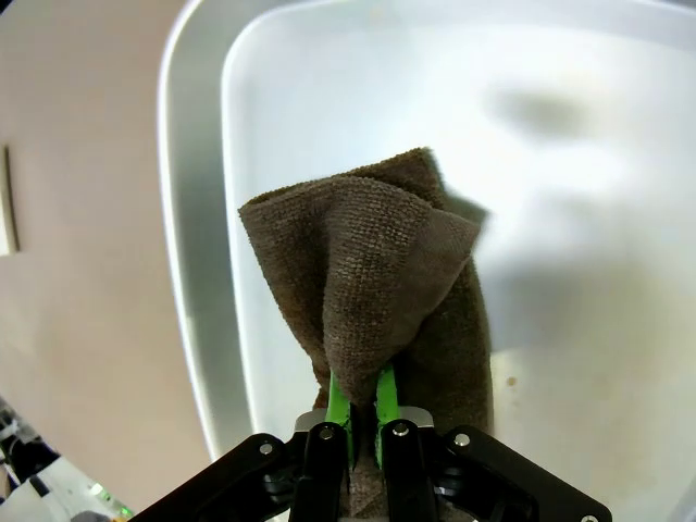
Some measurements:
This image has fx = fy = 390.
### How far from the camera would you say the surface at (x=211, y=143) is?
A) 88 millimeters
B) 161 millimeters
B

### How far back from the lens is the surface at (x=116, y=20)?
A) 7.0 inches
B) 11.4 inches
A

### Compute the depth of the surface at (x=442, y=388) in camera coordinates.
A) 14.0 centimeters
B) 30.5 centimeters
A

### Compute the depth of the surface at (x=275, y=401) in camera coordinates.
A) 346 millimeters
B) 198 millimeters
B

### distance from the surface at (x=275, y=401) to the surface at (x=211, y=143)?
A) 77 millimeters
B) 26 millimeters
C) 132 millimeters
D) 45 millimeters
C

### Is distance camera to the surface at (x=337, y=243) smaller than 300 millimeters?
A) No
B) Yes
B

